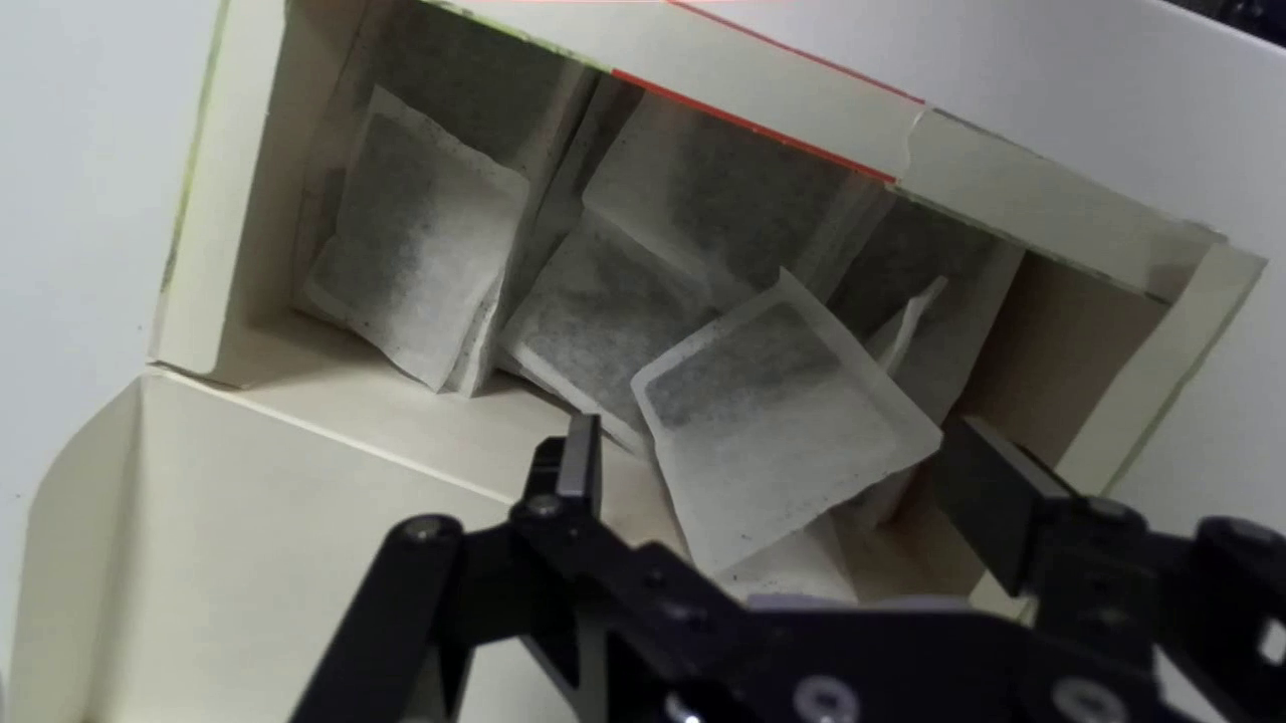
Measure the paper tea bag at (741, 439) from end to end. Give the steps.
True span: about 6.6 cm
Edges: (669, 487), (868, 355)
Apparent span = sqrt((868 - 669)^2 + (487 - 355)^2) = 239 px
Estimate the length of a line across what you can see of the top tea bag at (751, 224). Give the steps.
True span: about 8.7 cm
Edges: (601, 163), (847, 264)
Apparent span = sqrt((847 - 601)^2 + (264 - 163)^2) = 266 px
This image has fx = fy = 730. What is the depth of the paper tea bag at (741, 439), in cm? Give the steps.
Distance = focal length * true span / apparent span = 730 * 6.6 / 239 = 20.2 cm
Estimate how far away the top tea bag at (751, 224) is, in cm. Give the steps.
Distance = focal length * true span / apparent span = 730 * 8.7 / 266 = 23.9 cm
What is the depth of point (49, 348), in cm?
32.7
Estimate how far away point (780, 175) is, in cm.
22.8
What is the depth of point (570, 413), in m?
0.263
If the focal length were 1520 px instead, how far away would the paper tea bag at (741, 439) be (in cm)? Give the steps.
Distance = focal length * true span / apparent span = 1520 * 6.6 / 239 = 42.0 cm
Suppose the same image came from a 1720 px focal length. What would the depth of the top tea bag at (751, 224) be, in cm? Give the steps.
Distance = focal length * true span / apparent span = 1720 * 8.7 / 266 = 56.3 cm
